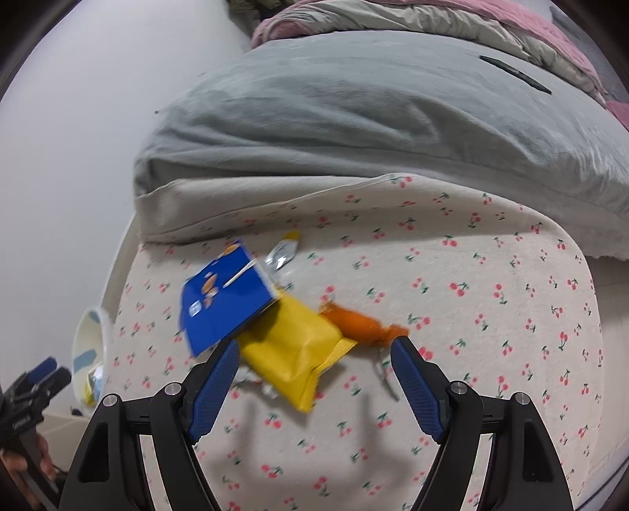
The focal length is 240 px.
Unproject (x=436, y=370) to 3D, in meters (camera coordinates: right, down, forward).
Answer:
(0.046, 0.036, 0.079)

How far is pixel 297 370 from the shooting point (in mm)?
137

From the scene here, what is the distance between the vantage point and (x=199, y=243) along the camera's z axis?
24.6 cm

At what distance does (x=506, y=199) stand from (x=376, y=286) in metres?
0.154

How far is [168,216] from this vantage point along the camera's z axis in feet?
0.679

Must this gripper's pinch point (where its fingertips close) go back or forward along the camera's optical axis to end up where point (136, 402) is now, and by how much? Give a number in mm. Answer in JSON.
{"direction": "back", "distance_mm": 70}

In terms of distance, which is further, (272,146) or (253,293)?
(272,146)

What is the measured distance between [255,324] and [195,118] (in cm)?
19.4

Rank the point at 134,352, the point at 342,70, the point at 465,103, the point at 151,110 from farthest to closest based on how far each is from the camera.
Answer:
the point at 151,110
the point at 134,352
the point at 342,70
the point at 465,103

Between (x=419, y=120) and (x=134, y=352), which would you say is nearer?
(x=419, y=120)

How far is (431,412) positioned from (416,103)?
0.666 feet

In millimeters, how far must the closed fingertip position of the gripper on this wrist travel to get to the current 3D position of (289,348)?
26

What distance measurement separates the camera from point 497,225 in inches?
7.23

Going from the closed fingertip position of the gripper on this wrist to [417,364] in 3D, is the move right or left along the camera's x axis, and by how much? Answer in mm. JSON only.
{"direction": "right", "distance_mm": 39}

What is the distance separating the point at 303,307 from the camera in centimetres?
16.6

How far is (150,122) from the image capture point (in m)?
0.712

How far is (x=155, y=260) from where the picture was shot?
0.835ft

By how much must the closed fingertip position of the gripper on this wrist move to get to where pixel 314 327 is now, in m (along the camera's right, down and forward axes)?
(-0.002, -0.004, 0.024)

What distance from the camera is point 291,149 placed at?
0.176 meters

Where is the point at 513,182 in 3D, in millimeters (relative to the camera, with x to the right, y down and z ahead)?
(195, -93, 166)

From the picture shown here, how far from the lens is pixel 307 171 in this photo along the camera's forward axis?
0.181 meters

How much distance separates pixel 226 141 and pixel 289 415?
0.229 m

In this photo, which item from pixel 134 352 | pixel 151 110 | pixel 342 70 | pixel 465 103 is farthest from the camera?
pixel 151 110

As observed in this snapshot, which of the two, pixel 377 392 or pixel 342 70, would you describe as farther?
pixel 342 70

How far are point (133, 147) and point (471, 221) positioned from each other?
1102mm

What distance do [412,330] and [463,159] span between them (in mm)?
156

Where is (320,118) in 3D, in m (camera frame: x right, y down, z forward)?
(0.004, -0.123, 0.159)
